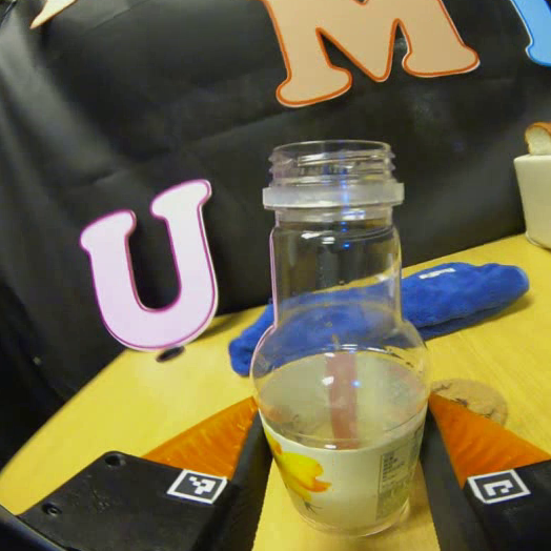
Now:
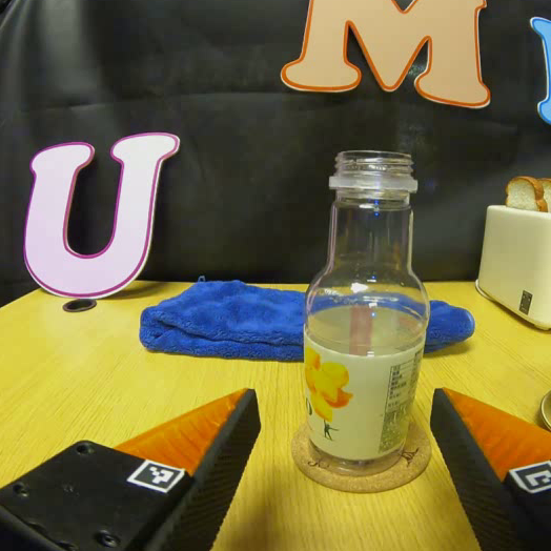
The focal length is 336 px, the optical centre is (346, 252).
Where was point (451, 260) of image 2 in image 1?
[499, 216]
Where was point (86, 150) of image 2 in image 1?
[128, 217]
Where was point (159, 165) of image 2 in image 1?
[199, 211]
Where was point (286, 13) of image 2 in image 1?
[255, 37]
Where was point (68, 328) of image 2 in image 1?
[166, 376]
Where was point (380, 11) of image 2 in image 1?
[341, 9]
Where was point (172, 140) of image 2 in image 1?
[203, 185]
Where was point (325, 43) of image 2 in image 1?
[305, 55]
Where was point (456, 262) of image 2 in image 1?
[504, 216]
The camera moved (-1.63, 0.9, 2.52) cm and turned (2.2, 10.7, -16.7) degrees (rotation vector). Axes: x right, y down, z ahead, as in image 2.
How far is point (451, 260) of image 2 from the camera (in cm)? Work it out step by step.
Match in image 1: (499, 216)
Lens distortion: too large to triangulate
Depth ≈ 58.7 cm
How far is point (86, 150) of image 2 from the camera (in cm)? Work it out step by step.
Match in image 1: (128, 217)
Lens distortion: too large to triangulate
Depth ≈ 39.5 cm
